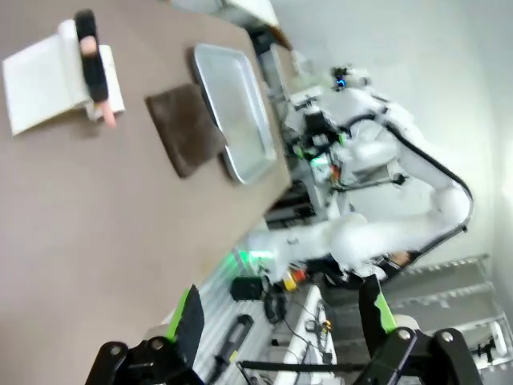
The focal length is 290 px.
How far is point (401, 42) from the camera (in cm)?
275.8
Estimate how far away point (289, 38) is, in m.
3.289
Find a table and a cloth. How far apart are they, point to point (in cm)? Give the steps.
Table: pixel (80, 224), depth: about 32.6 cm
Cloth: pixel (187, 136), depth: about 54.1 cm
Gap in the image plane: about 17.8 cm
Depth gap = 54.1 - 32.6 = 21.5 cm
Straight-line distance = sqrt(gap in the image plane^2 + depth gap^2) = sqrt(17.8^2 + 21.5^2) = 27.9 cm
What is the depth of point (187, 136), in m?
0.538
